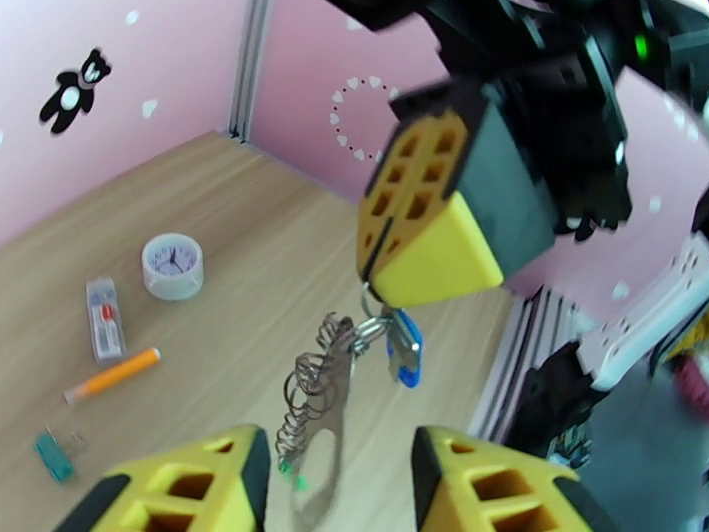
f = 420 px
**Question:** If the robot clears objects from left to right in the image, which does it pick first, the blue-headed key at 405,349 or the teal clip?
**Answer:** The teal clip

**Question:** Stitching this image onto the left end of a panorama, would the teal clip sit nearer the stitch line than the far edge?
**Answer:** No

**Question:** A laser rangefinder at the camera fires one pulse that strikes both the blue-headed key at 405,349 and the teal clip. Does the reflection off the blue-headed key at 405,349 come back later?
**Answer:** No

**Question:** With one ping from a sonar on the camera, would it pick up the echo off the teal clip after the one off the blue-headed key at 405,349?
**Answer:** Yes

